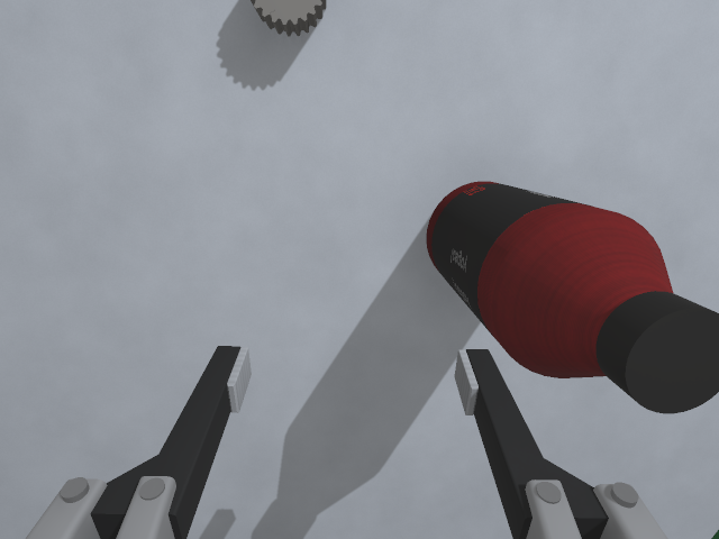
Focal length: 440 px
> Point (6, 363) — depth? Give it in cm.
26.8 cm
> When you look at this photo, can you tell me which of the two, point (36, 462) or the bottle at (575, 293), is positioned farther away from the camera that took it?
point (36, 462)
> I'd like the distance from the camera to point (333, 509). Give it in cm.
31.4 cm
> What's nearer the camera in this picture, point (482, 237) or point (424, 319)?
point (482, 237)
> How far off is point (442, 400) from whoever took this picture? Give it in cm.
29.5 cm
> Check: point (352, 303) nearer than 20 cm to camera?
no
> How far apart, point to point, are the bottle at (575, 293) and point (482, 237)? Give it in cm.
5.2 cm
> What's the 3D distance point (36, 462) to point (424, 319)? Give it in cm.
26.9 cm
